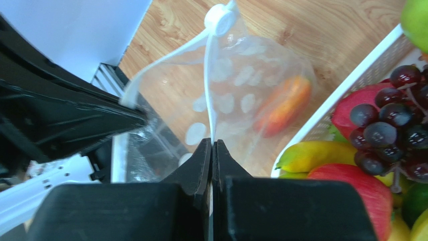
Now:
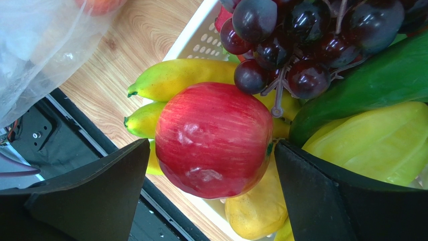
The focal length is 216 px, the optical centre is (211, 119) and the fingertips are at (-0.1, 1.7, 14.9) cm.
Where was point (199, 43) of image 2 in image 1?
[316, 129]
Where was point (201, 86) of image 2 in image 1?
[333, 167]
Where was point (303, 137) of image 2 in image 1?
[417, 208]
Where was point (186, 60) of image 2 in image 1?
[308, 143]
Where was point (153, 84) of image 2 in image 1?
[292, 162]
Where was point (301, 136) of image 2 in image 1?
[415, 207]
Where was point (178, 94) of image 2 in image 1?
[315, 171]
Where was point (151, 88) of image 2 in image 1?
[291, 164]
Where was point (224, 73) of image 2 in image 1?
[337, 152]
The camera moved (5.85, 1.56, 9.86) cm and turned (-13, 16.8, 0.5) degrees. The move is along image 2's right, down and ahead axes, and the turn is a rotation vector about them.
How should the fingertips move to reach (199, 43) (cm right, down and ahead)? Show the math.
Same point in image 1: (316, 129)
Lens distortion: small
Without the rotation = (316, 129) rotated by (13, -16.8, -0.5) degrees = (246, 80)
Disparity in x = 246 - 199 = 47 px
Pixels from centre = 246 - 211 = 35 px
Depth = (focal length × move right - pixels from centre × move ahead) / disparity = (216 × 5.85 - 35 × 9.86) / 47 = (1263.6 - 345.1) / 47 = 918.5 / 47 = 19.5 cm
Right of the camera = (x - centre x) × depth / focal length = (199 - 211) × 19.5 / 216 = -1.1 cm
Down from the camera = (y - centre y) × depth / focal length = (43 - 119) × 19.5 / 216 = -6.9 cm
Offset = (right, down, depth) - fingertips = (-1.1, -6.9, 19.5) - (-0.1, 1.7, 14.9) = (-1.0, -8.6, 4.6) cm
Between the fingers? no
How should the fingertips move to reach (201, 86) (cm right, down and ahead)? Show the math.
Same point in image 1: (333, 167)
Lens distortion: small
Without the rotation = (333, 167) rotated by (13, -16.8, -0.5) degrees = (258, 114)
Disparity in x = 258 - 201 = 57 px
Pixels from centre = 258 - 211 = 47 px
Depth = (focal length × move right - pixels from centre × move ahead) / disparity = (216 × 5.85 - 47 × 9.86) / 57 = (1263.6 - 463.42) / 57 = 800.18 / 57 = 14.0 cm
Right of the camera = (x - centre x) × depth / focal length = (201 - 211) × 14.0 / 216 = -0.6 cm
Down from the camera = (y - centre y) × depth / focal length = (86 - 119) × 14.0 / 216 = -2.1 cm
Offset = (right, down, depth) - fingertips = (-0.6, -2.1, 14.0) - (-0.1, 1.7, 14.9) = (-0.5, -3.8, -0.9) cm
Between the fingers? no
